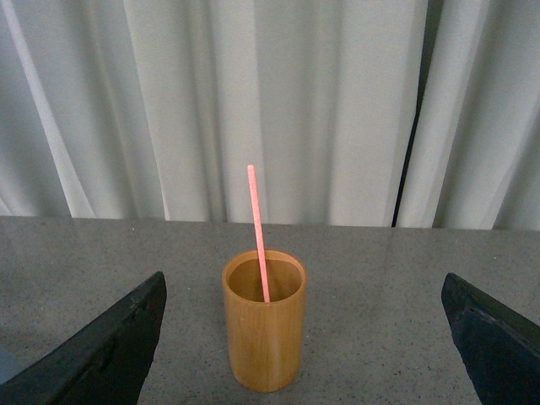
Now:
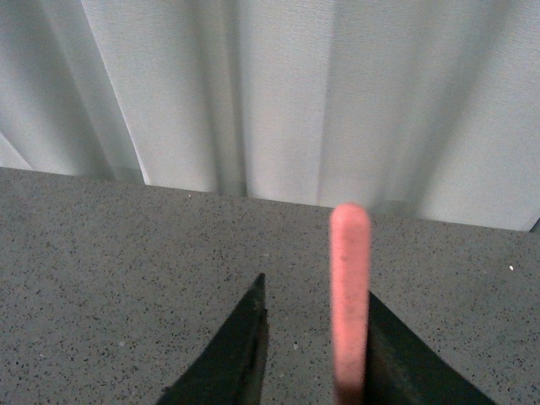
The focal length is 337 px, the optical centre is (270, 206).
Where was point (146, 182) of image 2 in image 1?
[166, 218]
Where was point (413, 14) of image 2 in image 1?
[298, 122]
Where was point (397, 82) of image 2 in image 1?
[298, 151]
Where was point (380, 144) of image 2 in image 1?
[297, 183]
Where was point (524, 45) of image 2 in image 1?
[344, 134]
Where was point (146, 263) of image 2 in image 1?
[173, 251]
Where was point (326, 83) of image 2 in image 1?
[264, 153]
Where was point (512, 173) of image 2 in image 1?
[363, 192]
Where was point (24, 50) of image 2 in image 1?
[107, 144]
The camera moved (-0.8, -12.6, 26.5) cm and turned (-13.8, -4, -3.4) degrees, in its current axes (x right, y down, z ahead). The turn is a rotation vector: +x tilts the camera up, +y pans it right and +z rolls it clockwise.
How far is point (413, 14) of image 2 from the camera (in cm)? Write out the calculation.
Same point in image 1: (298, 122)
Lens distortion: small
Corrected for the turn = (298, 122) rotated by (13.8, 4, 3.4) degrees = (334, 30)
Parallax in x = 334 - 413 = -79 px
Pixels from centre = 334 - 270 = 64 px
Depth = (focal length × move right - pixels from centre × move ahead) / parallax = (337 × (-0.8) - 64 × 26.5) / (-79) = (-269.6 - 1696) / (-79) = -1965.6 / (-79) = 24.9 cm
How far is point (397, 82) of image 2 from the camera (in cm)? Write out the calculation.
Same point in image 1: (298, 151)
Lens distortion: small
Corrected for the turn = (298, 151) rotated by (13.8, 4, 3.4) degrees = (331, 64)
Parallax in x = 331 - 397 = -66 px
Pixels from centre = 331 - 270 = 61 px
Depth = (focal length × move right - pixels from centre × move ahead) / parallax = (337 × (-0.8) - 61 × 26.5) / (-66) = (-269.6 - 1616.5) / (-66) = -1886.1 / (-66) = 28.6 cm
